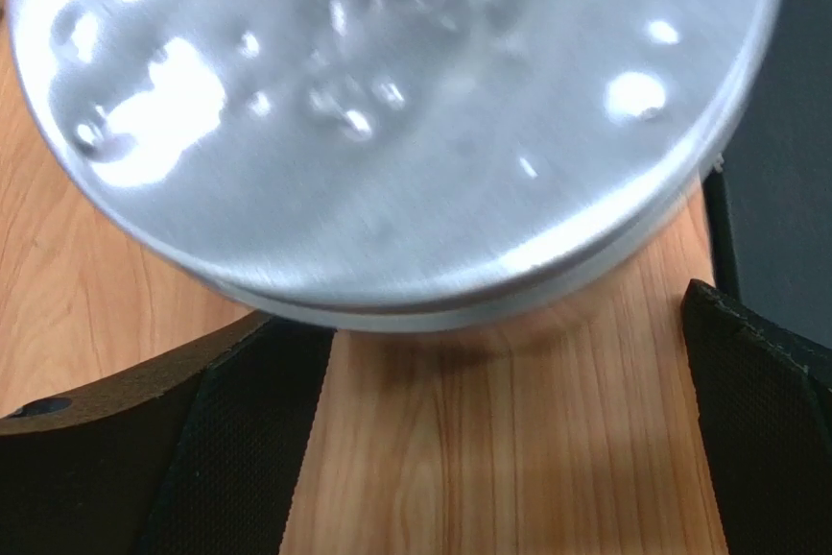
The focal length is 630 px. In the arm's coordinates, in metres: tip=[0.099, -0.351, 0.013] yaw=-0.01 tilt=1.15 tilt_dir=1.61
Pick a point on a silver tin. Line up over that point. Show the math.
Silver tin: at (392, 84)
Spot straight below the gripper: (506, 299)
Gap right in the image ≈ -0.003 m
Gap up in the image ≈ 0.009 m
Image right, in the arm's axes = (cos(yaw), sin(yaw)) = (cos(-0.01), sin(-0.01)) = (1.000, -0.010)
Image up, in the arm's axes = (-sin(yaw), cos(yaw)) = (0.010, 1.000)
Move = gap right * image right + gap up * image up = -0.003 * (1.000, -0.010) + 0.009 * (0.010, 1.000) = (-0.003, 0.009) m
Goal = tip + move = (0.099, -0.351) + (-0.003, 0.009) = (0.096, -0.342) m
Distance to move = sqrt((-0.003)^2 + 0.009^2) = 0.009 m
Lined up already (within 0.02 m)? 0.009 < 0.02, so yes
